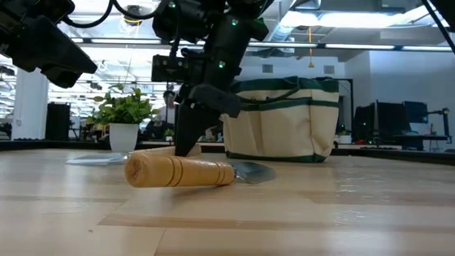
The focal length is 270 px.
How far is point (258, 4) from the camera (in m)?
0.359
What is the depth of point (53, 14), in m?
0.352
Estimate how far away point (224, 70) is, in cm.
35.0
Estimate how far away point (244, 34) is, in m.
0.357
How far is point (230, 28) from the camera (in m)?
0.350
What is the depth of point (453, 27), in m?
0.390
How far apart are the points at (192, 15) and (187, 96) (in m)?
0.133
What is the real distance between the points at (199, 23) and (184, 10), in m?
0.026
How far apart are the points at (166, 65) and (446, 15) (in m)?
0.419
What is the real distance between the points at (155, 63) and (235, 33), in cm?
11.3
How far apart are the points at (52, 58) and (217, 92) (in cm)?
19.8
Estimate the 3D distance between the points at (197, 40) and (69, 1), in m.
0.180
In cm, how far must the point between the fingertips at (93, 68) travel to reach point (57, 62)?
4.0
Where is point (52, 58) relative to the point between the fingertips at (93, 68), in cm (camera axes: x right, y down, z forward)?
-4.4, -1.0, -1.1
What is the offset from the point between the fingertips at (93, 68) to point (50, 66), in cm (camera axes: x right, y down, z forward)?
-4.5, -0.1, -1.3
